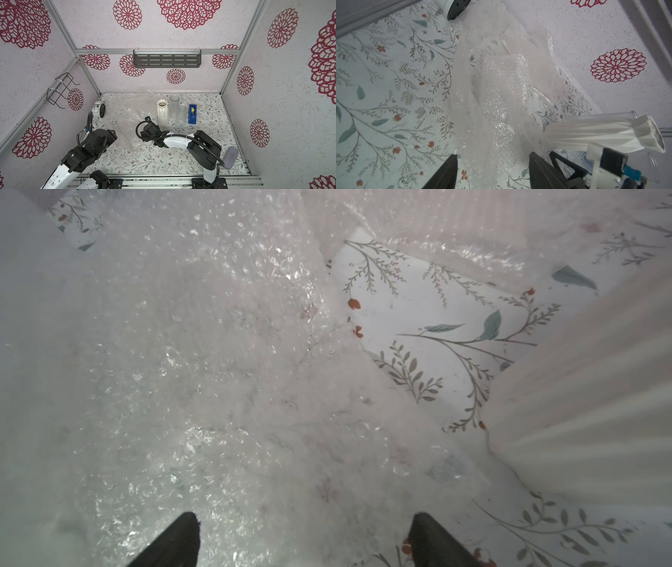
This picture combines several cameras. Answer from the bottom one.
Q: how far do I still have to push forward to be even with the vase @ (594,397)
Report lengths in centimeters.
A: 2.7 cm
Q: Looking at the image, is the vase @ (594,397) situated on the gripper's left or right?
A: right
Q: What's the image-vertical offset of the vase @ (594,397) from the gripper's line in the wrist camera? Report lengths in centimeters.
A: up 3.8 cm
